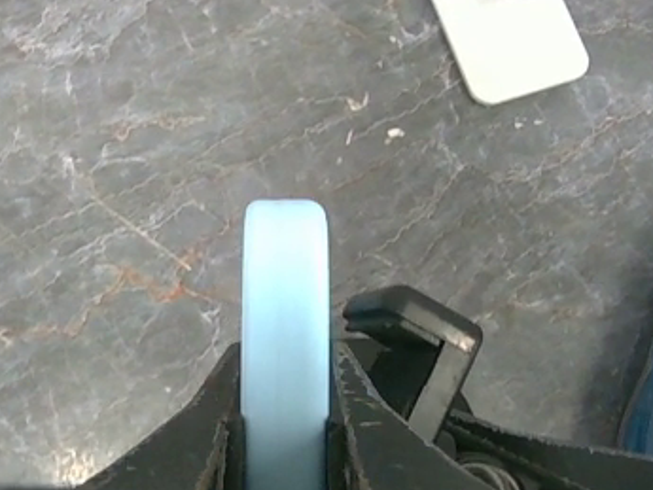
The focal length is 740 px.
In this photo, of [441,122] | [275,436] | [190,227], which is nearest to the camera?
[275,436]

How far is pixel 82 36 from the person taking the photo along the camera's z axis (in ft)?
1.213

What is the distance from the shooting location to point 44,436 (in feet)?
1.074

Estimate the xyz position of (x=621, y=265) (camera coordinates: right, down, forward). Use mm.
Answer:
(146, 11, 374)

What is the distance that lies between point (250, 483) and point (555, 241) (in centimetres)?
29.9

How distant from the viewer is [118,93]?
0.365 metres

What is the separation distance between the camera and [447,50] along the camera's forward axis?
389mm

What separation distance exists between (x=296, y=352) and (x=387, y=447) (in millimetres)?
24

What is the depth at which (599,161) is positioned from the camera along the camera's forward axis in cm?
38.4

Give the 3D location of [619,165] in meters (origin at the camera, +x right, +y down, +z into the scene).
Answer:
(0.149, -0.040, 0.385)

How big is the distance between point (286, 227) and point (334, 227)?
0.245 meters

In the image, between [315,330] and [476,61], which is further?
[476,61]

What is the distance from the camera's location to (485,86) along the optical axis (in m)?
0.379

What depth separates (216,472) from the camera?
8.5cm

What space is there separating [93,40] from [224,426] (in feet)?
1.040

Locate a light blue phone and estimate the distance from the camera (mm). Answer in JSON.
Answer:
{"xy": [284, 324], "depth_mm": 111}

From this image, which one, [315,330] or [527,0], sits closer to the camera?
[315,330]

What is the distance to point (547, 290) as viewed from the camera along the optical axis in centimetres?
36.7
